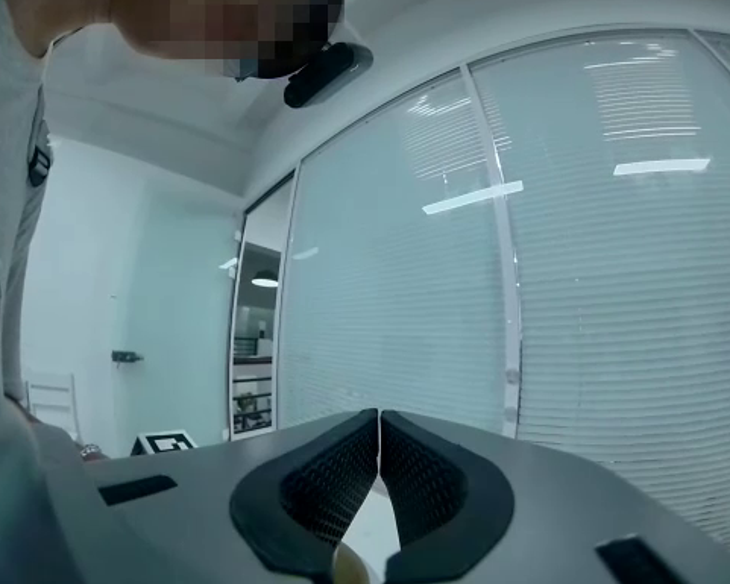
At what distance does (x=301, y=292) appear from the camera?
114.3cm

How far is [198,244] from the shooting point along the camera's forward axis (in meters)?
1.700

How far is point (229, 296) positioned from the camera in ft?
6.107

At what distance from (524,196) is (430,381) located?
0.614m

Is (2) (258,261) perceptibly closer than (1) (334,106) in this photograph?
No

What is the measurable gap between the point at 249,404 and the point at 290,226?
207.8cm

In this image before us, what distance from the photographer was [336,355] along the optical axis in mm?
915

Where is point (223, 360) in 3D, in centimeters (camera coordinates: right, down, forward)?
(-120.8, 57.8, 174.9)

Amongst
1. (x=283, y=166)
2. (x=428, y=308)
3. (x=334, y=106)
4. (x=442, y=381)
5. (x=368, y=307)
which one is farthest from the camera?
(x=283, y=166)

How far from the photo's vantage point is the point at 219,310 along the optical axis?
1.780 m

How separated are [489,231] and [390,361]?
51.8 centimetres

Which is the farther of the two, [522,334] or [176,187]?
[176,187]

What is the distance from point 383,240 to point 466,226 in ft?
1.037

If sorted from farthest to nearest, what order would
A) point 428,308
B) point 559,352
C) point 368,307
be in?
point 368,307 → point 428,308 → point 559,352

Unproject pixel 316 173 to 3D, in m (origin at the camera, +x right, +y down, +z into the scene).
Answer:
(-0.293, -0.702, 1.259)

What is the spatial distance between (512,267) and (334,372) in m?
0.749

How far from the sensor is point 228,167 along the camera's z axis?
1.960 metres

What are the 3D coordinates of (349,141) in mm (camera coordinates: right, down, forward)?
(-89, -813, 1107)

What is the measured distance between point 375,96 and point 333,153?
1.329ft

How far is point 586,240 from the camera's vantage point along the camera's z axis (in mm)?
421

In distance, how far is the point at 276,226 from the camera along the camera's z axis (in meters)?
2.020

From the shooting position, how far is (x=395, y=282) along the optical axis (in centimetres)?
78.5
